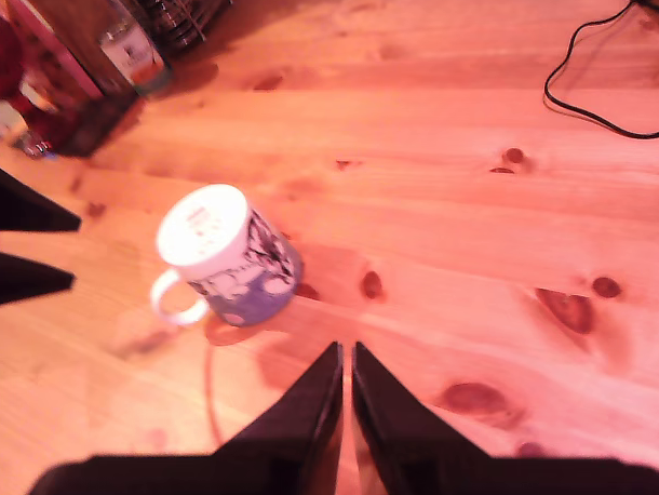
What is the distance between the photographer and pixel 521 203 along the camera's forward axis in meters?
0.360

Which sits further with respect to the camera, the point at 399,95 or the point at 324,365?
the point at 399,95

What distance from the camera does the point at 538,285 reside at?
31.8cm

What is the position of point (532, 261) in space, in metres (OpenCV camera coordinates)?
(0.137, 0.009, 0.330)

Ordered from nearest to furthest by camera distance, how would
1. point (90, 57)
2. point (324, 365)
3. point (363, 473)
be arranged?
point (324, 365) → point (363, 473) → point (90, 57)

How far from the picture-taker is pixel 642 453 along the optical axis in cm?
24.6

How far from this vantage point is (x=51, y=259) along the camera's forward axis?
1.769 feet

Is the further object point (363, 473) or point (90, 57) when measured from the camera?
point (90, 57)

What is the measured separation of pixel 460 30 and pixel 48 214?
1.374ft

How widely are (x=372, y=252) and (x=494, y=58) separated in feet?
0.755

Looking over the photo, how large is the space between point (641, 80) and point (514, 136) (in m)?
0.103

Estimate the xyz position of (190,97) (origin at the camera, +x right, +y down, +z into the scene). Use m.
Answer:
(-0.176, -0.191, 0.633)

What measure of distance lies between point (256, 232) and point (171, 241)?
63mm

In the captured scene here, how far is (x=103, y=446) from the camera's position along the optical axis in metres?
0.373

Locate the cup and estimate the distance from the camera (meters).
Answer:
[229,264], 0.337 meters

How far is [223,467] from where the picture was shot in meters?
0.056

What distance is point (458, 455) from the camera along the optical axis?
0.076 m

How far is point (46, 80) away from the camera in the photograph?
2.350 feet
